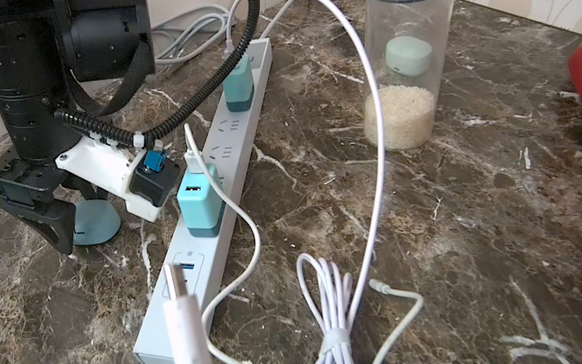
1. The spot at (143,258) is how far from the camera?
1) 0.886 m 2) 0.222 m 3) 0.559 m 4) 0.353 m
4)
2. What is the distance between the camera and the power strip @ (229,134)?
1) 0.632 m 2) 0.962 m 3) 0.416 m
3)
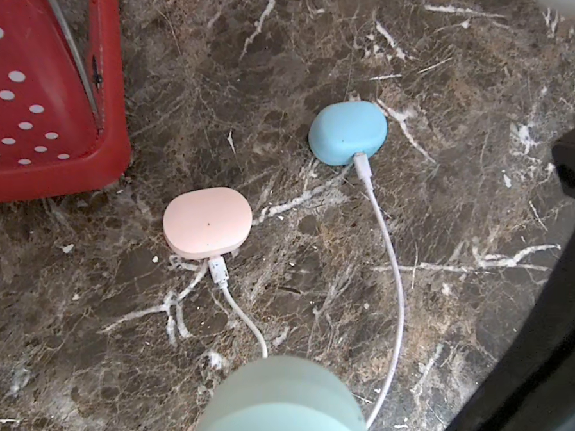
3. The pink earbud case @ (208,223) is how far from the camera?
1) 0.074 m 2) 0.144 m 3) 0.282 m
3)
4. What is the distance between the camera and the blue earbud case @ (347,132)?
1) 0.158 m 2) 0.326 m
2)
